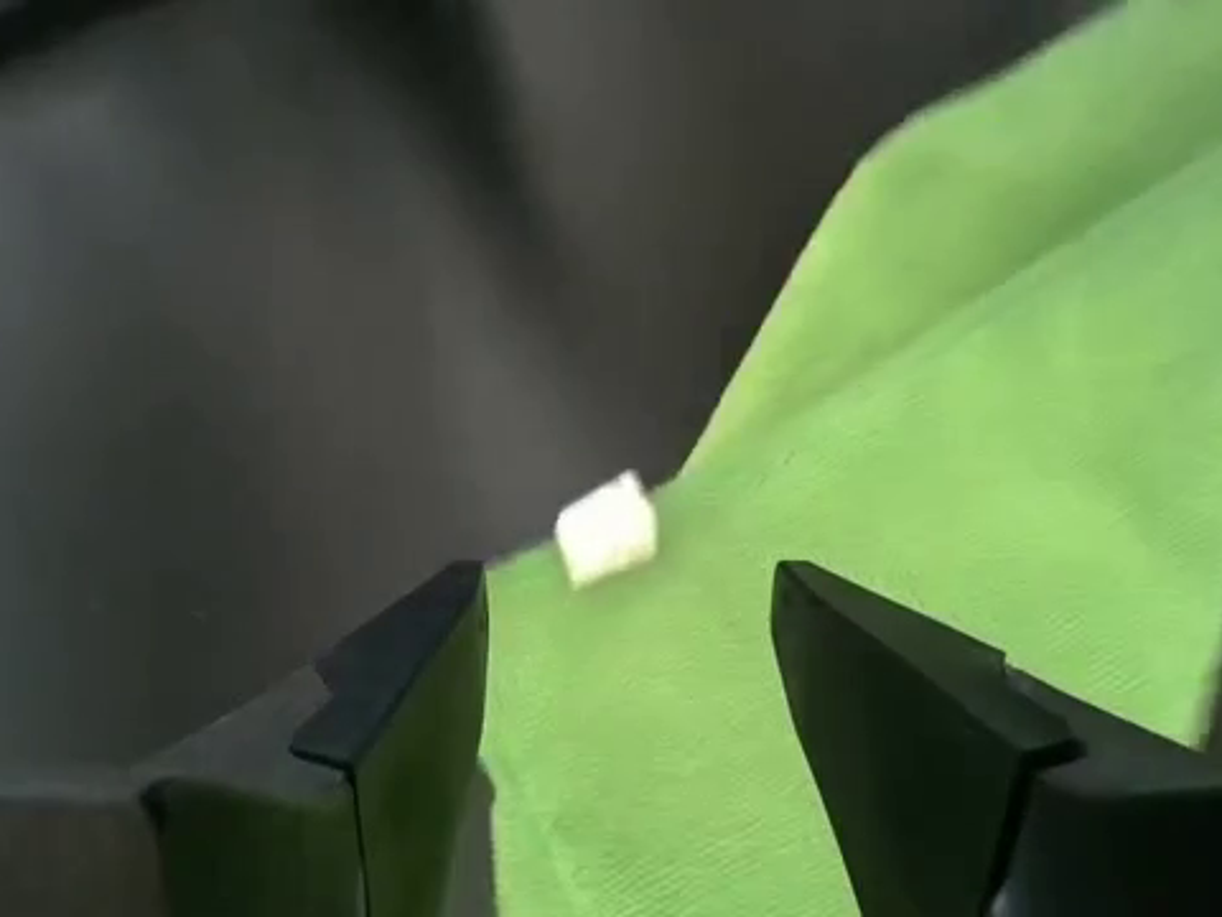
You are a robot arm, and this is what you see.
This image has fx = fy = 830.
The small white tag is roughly 2.7 cm across.
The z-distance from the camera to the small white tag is 21.4 cm.
